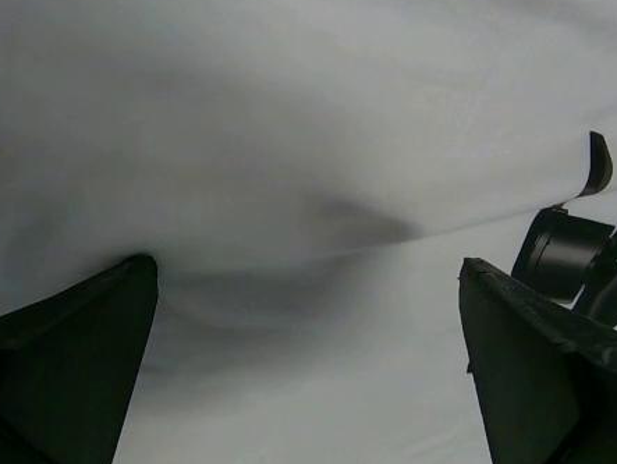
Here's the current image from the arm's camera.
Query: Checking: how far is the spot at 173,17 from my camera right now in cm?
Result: 12.2
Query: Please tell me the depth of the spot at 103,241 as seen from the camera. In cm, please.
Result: 14.4
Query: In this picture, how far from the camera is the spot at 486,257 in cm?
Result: 19.9
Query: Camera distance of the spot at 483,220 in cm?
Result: 18.9
